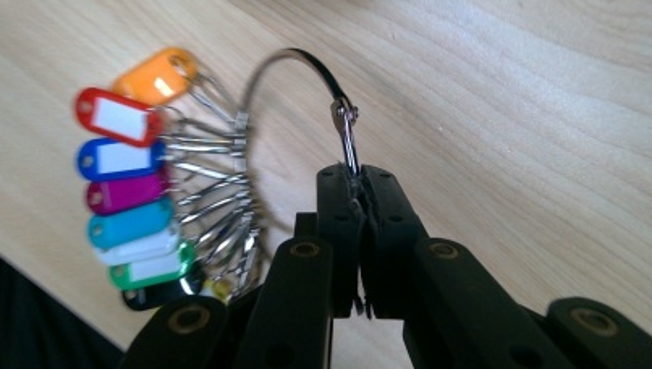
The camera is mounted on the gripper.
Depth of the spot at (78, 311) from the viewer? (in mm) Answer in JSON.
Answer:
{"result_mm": 194}
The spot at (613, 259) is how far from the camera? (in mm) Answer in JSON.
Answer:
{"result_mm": 163}
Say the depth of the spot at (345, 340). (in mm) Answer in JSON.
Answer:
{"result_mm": 184}
